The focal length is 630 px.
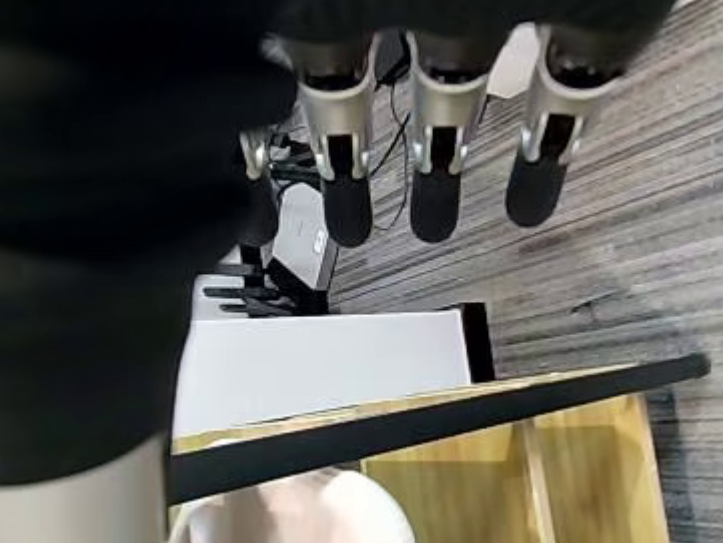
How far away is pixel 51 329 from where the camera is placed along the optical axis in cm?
4.6

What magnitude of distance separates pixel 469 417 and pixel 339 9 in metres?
0.375

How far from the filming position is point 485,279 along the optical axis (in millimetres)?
862

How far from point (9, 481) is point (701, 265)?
718mm

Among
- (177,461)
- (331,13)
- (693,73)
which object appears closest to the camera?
(331,13)

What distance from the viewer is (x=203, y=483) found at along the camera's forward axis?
293 mm

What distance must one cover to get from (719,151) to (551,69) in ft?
2.023

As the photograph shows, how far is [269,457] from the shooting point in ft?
1.051

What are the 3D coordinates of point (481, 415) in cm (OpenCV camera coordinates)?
(8.3, 9.9, 42.4)

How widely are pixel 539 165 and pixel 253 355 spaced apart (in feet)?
1.679

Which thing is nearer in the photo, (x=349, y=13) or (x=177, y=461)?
(x=349, y=13)

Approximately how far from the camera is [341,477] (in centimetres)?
34.4

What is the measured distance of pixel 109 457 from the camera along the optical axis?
2.04 inches

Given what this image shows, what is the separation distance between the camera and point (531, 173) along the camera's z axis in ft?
0.580

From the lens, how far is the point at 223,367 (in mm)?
617

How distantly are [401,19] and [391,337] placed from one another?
70.4 centimetres

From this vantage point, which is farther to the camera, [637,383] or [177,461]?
[637,383]

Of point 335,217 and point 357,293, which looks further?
point 357,293

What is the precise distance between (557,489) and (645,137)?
0.381 meters

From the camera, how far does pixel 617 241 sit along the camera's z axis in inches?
28.69

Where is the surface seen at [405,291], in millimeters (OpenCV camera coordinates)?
(70, 33, 977)

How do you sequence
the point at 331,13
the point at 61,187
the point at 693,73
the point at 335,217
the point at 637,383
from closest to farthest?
1. the point at 61,187
2. the point at 331,13
3. the point at 335,217
4. the point at 637,383
5. the point at 693,73

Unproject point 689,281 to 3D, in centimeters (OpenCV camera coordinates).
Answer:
(33.4, 1.4, 67.1)
